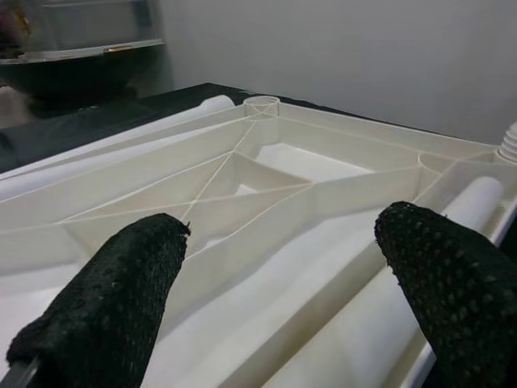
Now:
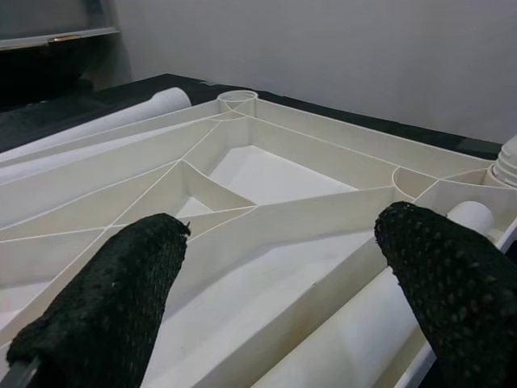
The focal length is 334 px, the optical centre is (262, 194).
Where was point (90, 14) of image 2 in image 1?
[141, 27]
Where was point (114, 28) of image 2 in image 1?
[160, 40]
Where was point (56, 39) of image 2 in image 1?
[110, 49]
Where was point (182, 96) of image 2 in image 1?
[228, 102]
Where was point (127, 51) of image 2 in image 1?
[171, 61]
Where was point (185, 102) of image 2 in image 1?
[229, 108]
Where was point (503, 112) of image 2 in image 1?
out of view
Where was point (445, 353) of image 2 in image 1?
on the gripper
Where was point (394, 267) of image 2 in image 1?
on the gripper
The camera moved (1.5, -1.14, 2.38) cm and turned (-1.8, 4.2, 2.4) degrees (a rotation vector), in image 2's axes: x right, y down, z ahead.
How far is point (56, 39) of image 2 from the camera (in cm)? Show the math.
Match in image 1: (110, 49)
Lens distortion: small
Corrected for the turn = (110, 49) rotated by (1.8, -4.2, -2.4) degrees = (70, 38)
Parallax in x = 70 - 56 = 14 px
Pixels from centre = 70 - 262 = -192 px
Depth = (focal length * move right - pixels from centre * move ahead) / parallax = (334 * 1.5 - (-192) * 2.38) / 14 = (501 - (-456.96)) / 14 = 957.96 / 14 = 68.4 cm
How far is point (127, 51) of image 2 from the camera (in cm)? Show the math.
Match in image 1: (171, 61)
Lens distortion: small
Corrected for the turn = (171, 61) rotated by (1.8, -4.2, -2.4) degrees = (137, 50)
Parallax in x = 137 - 127 = 10 px
Pixels from centre = 137 - 262 = -125 px
Depth = (focal length * move right - pixels from centre * move ahead) / parallax = (334 * 1.5 - (-125) * 2.38) / 10 = (501 - (-297.5)) / 10 = 798.5 / 10 = 79.8 cm
